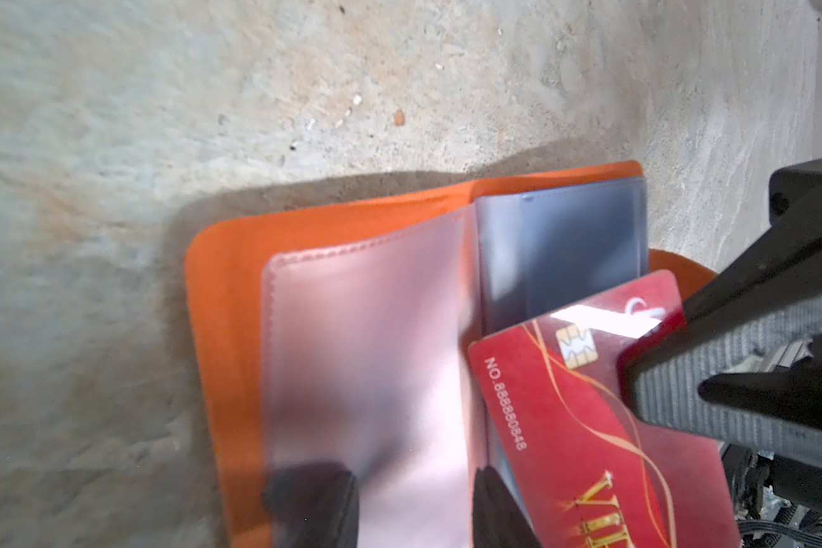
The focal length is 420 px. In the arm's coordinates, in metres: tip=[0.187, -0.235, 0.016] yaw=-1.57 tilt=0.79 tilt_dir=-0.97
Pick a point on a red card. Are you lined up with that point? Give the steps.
Red card: at (584, 448)
Where the gripper would land if it went straight down: (385, 475)
Offset right in the picture: about 0.050 m
Offset up in the picture: about -0.002 m
Picture right, in the arm's axes = (cos(yaw), sin(yaw)) = (cos(-1.57), sin(-1.57)) = (0.001, -1.000)
Picture up, in the arm's axes = (-sin(yaw), cos(yaw)) = (1.000, 0.001)
Move = offset right * picture right + offset up * picture up = 0.050 * (0.001, -1.000) + (-0.002) * (1.000, 0.001) = (-0.002, -0.050) m
New position = tip + move = (0.187, -0.235) + (-0.002, -0.050) = (0.185, -0.285) m
Distance to move = sqrt((-0.002)^2 + (-0.050)^2) = 0.050 m
Lined up (within 0.02 m)? 0.050 >= 0.02, so no
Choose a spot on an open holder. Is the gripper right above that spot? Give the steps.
Open holder: at (216, 317)
Where the gripper would land if it went straight down: (385, 475)
Offset right in the picture: about -0.037 m
Offset up in the picture: about 0.040 m
Picture right, in the arm's axes = (cos(yaw), sin(yaw)) = (cos(-1.57), sin(-1.57)) = (0.001, -1.000)
Picture up, in the arm's axes = (-sin(yaw), cos(yaw)) = (1.000, 0.001)
Move = offset right * picture right + offset up * picture up = -0.037 * (0.001, -1.000) + 0.040 * (1.000, 0.001) = (0.040, 0.037) m
New position = tip + move = (0.187, -0.235) + (0.040, 0.037) = (0.227, -0.198) m
Distance to move = sqrt(0.040^2 + 0.037^2) = 0.054 m
Lined up (within 0.02 m)? 0.054 >= 0.02, so no
